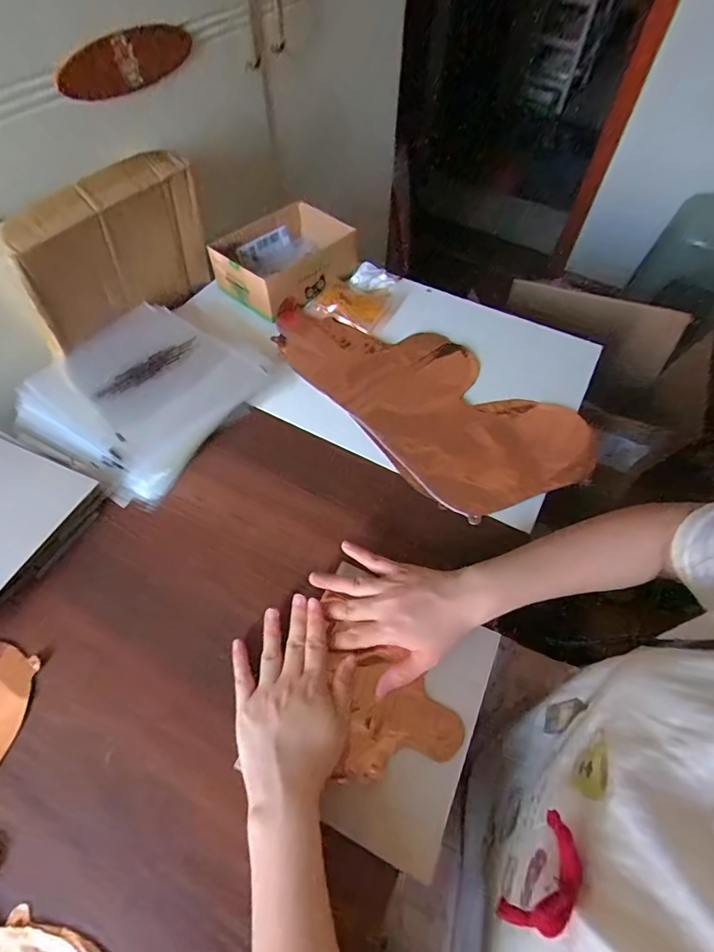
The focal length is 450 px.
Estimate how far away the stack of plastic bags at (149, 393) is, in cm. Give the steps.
Edges: (16, 428), (281, 372)
Actual size ≈ 33.7 cm
Size in the image = sqrt((281 - 16)^2 + (428 - 372)^2) = 271 px
Distance from the camera = focal length * actual size / size in the image = 450 * 33.7 / 271 = 56.0 cm
